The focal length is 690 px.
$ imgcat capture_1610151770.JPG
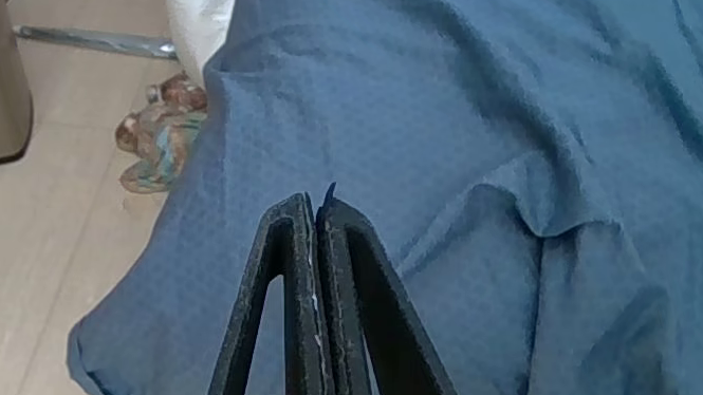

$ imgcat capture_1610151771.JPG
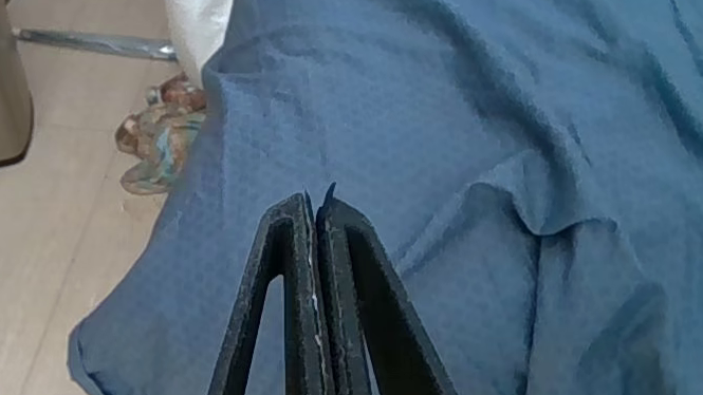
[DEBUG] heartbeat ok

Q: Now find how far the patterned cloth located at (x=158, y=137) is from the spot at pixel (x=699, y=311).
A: ~41.0 in
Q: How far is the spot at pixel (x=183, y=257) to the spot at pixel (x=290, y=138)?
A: ~3.0 in
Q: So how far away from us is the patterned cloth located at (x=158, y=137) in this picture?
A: ~47.9 in
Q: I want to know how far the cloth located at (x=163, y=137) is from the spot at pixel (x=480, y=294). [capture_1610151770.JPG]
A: ~38.8 in
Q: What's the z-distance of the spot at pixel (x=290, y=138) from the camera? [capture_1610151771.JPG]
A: ~12.8 in
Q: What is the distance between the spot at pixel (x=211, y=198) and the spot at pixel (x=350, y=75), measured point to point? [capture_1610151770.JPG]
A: ~3.9 in
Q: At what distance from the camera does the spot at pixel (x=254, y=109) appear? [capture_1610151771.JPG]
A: ~13.2 in
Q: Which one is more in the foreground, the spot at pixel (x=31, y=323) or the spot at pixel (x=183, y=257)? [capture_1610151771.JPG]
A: the spot at pixel (x=183, y=257)
